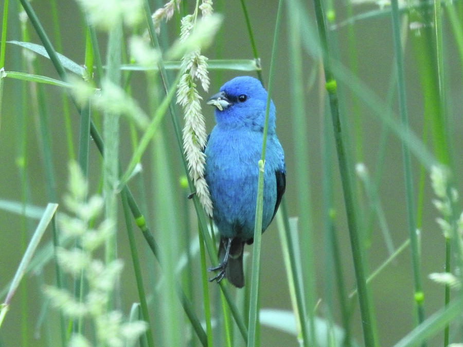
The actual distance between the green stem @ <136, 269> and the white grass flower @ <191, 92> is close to 9.8cm.
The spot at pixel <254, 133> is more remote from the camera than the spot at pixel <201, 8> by 20.4cm.
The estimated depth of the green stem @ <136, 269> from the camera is 52.5cm.
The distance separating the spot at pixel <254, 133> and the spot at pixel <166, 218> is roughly 37.4cm.
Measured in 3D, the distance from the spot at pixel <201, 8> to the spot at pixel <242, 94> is 23.1cm.
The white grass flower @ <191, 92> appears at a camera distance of 52.2cm.
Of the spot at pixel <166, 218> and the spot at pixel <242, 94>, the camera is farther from the spot at pixel <242, 94>.
